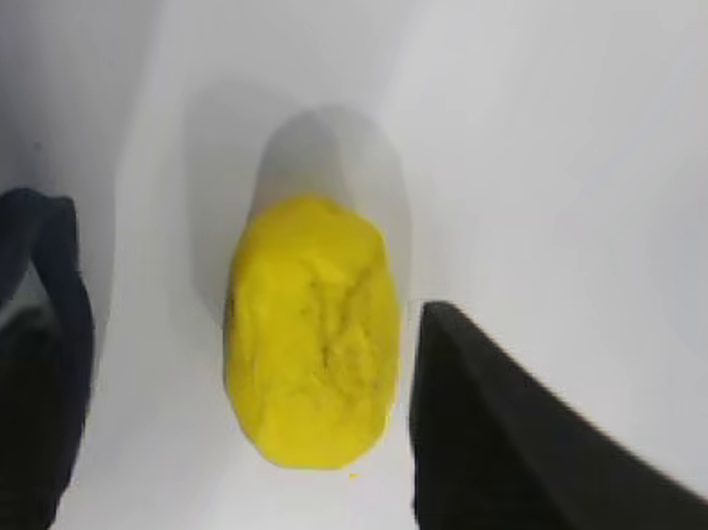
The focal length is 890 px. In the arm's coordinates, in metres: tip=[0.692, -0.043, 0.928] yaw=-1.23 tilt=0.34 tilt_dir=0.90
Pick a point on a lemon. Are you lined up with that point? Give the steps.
Lemon: pixel (315, 326)
Going straight down, the gripper lands at: (302, 217)
Gap right in the picture ≈ 0.005 m
Gap up in the picture ≈ -0.025 m
Picture right, in the arm's axes = (cos(yaw), sin(yaw)) = (cos(-1.23), sin(-1.23)) = (0.334, -0.942)
Picture up, in the arm's axes = (-sin(yaw), cos(yaw)) = (0.942, 0.334)
Move = gap right * picture right + gap up * picture up = 0.005 * (0.334, -0.942) + (-0.025) * (0.942, 0.334) = (-0.022, -0.013) m
Target = tip + move = (0.692, -0.043) + (-0.022, -0.013) = (0.670, -0.056) m
Distance to move = sqrt((-0.022)^2 + (-0.013)^2) = 0.026 m
Lined up (within 0.02 m)? 0.026 >= 0.02, so no
